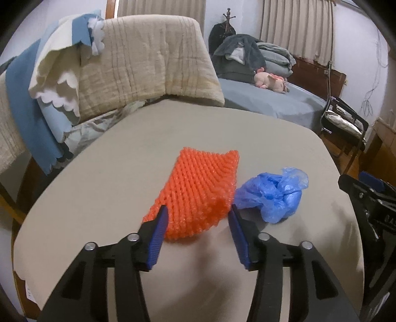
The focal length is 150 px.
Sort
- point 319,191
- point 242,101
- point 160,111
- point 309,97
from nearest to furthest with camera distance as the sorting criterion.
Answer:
point 319,191
point 160,111
point 242,101
point 309,97

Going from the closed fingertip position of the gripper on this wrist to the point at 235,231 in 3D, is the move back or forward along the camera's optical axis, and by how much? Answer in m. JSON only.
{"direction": "back", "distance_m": 0.035}

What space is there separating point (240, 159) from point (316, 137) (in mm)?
320

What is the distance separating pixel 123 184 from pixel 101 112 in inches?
11.04

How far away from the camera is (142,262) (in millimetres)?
61

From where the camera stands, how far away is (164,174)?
0.718 ft

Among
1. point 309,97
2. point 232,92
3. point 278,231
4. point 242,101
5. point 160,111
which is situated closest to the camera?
point 278,231

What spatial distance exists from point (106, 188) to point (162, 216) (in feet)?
0.45

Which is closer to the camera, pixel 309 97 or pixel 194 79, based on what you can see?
pixel 194 79

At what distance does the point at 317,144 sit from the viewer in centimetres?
32.8

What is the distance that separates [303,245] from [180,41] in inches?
19.41

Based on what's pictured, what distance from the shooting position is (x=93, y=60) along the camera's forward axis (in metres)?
0.23

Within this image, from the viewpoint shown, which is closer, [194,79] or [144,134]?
[144,134]

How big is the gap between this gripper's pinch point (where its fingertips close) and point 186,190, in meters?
0.04

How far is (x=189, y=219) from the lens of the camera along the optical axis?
0.14 metres

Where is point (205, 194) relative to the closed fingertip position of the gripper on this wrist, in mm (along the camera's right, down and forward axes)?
(7, -9, 23)

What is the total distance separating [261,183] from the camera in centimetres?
16.8

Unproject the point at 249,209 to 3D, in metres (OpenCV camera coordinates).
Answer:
(0.065, 0.051, 0.179)

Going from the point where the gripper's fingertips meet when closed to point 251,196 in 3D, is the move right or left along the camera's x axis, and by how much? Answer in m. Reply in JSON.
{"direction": "right", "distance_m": 0.060}

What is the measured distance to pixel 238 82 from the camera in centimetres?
105.9

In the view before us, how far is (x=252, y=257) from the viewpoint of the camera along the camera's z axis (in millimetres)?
65

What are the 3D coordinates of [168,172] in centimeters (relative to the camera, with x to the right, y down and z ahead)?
(-4.4, 0.6, 22.1)

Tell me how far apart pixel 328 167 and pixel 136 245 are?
0.39 m

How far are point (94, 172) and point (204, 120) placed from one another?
0.867 feet

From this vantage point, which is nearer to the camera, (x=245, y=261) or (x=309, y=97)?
(x=245, y=261)

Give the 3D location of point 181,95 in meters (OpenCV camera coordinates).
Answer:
(-0.052, -0.226, 0.425)

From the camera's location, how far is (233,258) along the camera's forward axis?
0.441 feet
